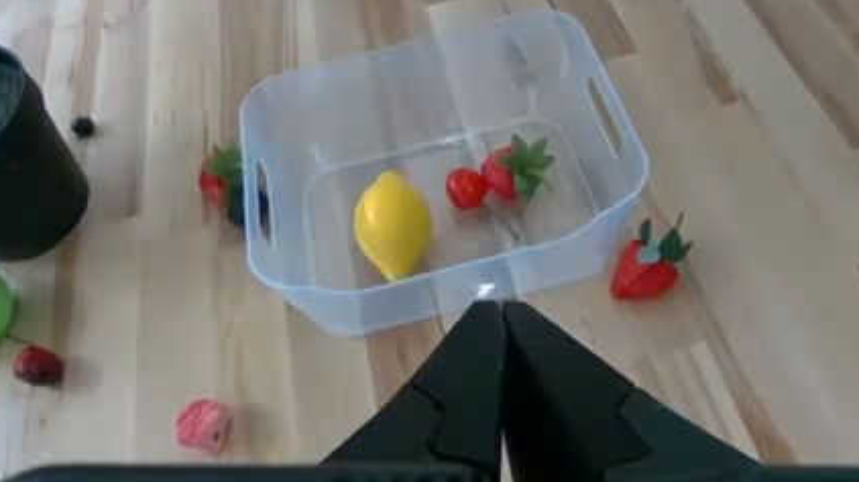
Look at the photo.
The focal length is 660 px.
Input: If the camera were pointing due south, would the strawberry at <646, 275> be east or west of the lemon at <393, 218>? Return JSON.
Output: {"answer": "west"}
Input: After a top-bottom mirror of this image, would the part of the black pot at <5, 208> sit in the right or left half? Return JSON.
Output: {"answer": "left"}
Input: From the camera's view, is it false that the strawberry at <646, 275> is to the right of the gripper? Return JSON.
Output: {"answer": "no"}
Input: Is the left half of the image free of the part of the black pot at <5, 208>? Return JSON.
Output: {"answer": "no"}
